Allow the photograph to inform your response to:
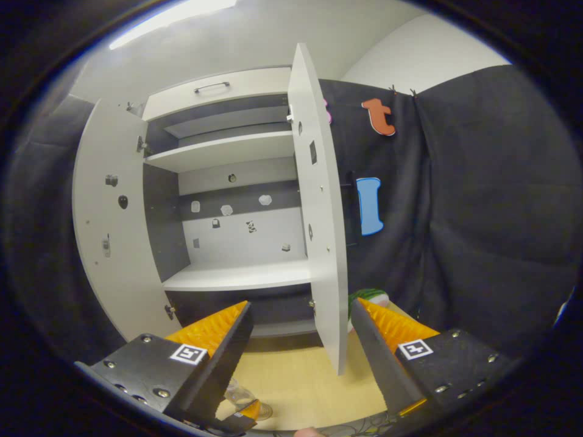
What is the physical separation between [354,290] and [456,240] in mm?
653

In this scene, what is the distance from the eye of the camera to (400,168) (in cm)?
91.5

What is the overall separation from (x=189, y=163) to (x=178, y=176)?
0.528 ft

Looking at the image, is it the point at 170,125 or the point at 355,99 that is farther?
the point at 355,99

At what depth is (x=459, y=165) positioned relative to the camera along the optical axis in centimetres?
71.4

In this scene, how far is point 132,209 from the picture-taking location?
402 mm

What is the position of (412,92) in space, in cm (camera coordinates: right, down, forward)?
(83.8, -102.2, 89.9)

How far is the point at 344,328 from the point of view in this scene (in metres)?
0.268

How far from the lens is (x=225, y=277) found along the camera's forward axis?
602 millimetres

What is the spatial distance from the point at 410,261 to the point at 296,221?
2.437ft

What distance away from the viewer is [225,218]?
0.767 metres

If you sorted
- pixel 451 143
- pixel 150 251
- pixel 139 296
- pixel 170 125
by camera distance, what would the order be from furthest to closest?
pixel 451 143 → pixel 170 125 → pixel 150 251 → pixel 139 296

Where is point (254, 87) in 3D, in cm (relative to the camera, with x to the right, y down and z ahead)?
(-11.7, -46.0, 46.9)

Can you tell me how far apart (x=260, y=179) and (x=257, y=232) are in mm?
245

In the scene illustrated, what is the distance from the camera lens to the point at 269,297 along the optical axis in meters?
0.833

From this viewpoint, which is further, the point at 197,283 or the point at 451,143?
the point at 451,143

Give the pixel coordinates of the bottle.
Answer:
(239, 395)

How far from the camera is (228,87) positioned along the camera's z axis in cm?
45.9
